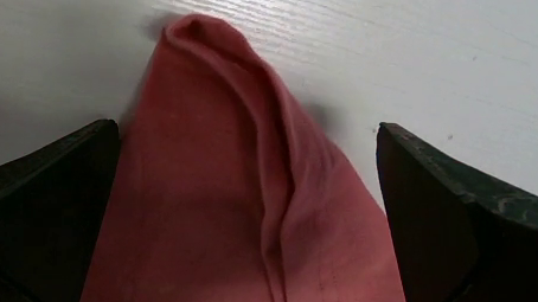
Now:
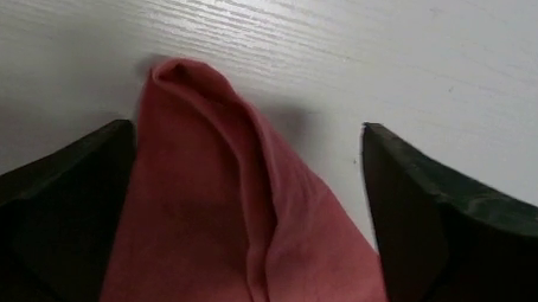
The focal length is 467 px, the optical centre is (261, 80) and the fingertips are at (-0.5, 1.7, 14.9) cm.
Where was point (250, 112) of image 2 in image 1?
[269, 73]
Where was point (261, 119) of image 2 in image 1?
[280, 81]
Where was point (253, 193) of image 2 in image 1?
[270, 159]
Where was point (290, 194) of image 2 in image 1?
[309, 161]
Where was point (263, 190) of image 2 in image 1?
[281, 155]
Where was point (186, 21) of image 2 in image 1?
out of view
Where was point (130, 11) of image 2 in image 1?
out of view
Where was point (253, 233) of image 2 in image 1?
[269, 200]
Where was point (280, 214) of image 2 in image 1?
[297, 181]
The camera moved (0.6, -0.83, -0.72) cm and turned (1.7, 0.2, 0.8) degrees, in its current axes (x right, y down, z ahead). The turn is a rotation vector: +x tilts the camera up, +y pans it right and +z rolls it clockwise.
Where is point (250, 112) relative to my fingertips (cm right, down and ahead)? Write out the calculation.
In image 1: (269, 73)
Lens distortion: small
Corrected for the turn = (269, 73) rotated by (-1.7, -0.2, -0.8) degrees = (267, 87)
Disparity in y = 87 - 112 = -25 px
Pixels from centre = 87 - 80 = 7 px
Depth = (focal length * move down - pixels from centre * move ahead) / disparity = (467 * (-0.83) - 7 * (-0.72)) / (-25) = (-387.61 - (-5.04)) / (-25) = -382.57 / (-25) = 15.3 cm
Right of the camera = (x - centre x) * depth / focal length = (250 - 261) * 15.3 / 467 = -0.4 cm
Down from the camera = (y - centre y) * depth / focal length = (112 - 80) * 15.3 / 467 = 1.0 cm
From the fingertips = (right, down, depth) - fingertips = (-0.4, 1.0, 15.3) - (-0.5, 1.7, 14.9) = (0.1, -0.7, 0.4) cm
Is that point where the fingertips would close? maybe
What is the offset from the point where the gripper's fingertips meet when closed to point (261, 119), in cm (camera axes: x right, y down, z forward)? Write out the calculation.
In image 1: (280, 81)
Lens distortion: small
Corrected for the turn = (280, 81) rotated by (-1.7, -0.2, -0.8) degrees = (278, 95)
Disparity in y = 95 - 119 = -24 px
Pixels from centre = 95 - 80 = 15 px
Depth = (focal length * move down - pixels from centre * move ahead) / disparity = (467 * (-0.83) - 15 * (-0.72)) / (-24) = (-387.61 - (-10.8)) / (-24) = -376.81 / (-24) = 15.7 cm
Right of the camera = (x - centre x) * depth / focal length = (261 - 261) * 15.7 / 467 = 0.0 cm
Down from the camera = (y - centre y) * depth / focal length = (119 - 80) * 15.7 / 467 = 1.3 cm
From the fingertips = (right, down, depth) - fingertips = (0.0, 1.3, 15.7) - (-0.5, 1.7, 14.9) = (0.5, -0.4, 0.8) cm
Is that point where the fingertips would close? maybe
